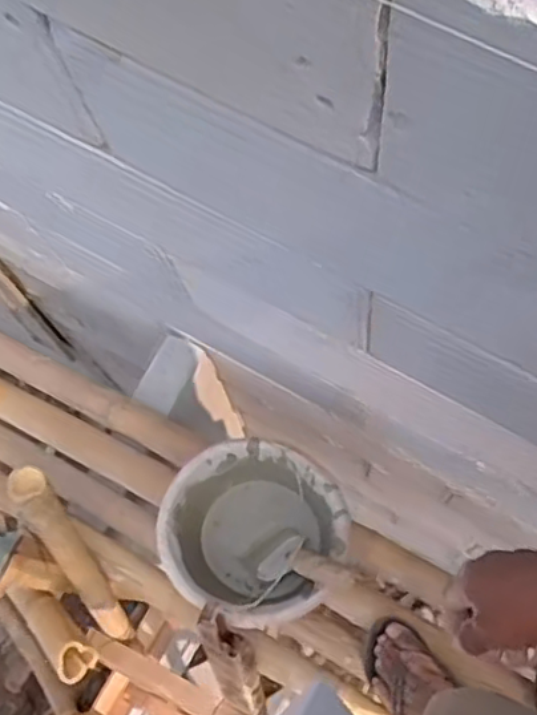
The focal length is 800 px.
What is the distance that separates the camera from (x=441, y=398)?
37.73 inches

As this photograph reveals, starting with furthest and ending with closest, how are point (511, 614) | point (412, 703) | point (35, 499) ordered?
point (412, 703), point (35, 499), point (511, 614)

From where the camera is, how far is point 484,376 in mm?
805

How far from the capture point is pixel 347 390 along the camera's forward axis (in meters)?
1.166

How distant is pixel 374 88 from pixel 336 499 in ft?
2.391

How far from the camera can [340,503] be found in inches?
43.64

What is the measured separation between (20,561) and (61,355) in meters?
1.613

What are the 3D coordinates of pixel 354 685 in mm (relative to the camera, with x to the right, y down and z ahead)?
(134, 513, 1213)

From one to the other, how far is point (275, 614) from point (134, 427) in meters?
0.471

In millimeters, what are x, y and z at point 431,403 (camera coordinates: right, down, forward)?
(205, 59, 991)

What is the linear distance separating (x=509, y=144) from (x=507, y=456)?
64.3 cm

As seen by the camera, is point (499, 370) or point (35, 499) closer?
point (499, 370)

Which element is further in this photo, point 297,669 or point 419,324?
point 297,669

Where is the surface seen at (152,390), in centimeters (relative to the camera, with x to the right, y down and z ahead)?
(-20.7, 6.2, 145.5)

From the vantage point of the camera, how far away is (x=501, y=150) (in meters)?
0.461

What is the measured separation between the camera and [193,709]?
4.562ft

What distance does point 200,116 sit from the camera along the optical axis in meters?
0.643

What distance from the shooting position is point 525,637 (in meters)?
0.499

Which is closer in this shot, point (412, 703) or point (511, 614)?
point (511, 614)

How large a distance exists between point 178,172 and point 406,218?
27.5 centimetres

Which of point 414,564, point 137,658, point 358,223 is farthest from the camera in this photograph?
point 137,658

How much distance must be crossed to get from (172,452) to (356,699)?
50.1cm

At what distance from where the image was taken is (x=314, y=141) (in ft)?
1.880
